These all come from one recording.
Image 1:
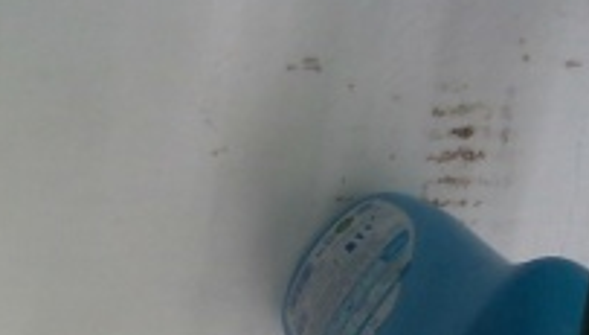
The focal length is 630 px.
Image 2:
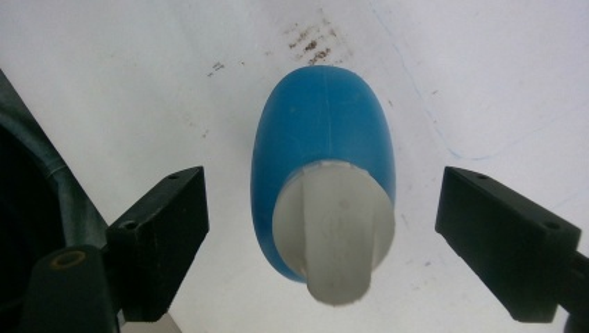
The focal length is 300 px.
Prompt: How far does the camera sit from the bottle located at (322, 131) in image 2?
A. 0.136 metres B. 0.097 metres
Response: B

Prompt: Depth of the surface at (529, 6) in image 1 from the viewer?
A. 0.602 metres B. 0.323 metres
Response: B

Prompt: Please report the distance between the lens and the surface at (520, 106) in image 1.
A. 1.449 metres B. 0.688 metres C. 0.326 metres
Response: C

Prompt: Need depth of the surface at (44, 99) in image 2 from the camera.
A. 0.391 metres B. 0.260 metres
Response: B

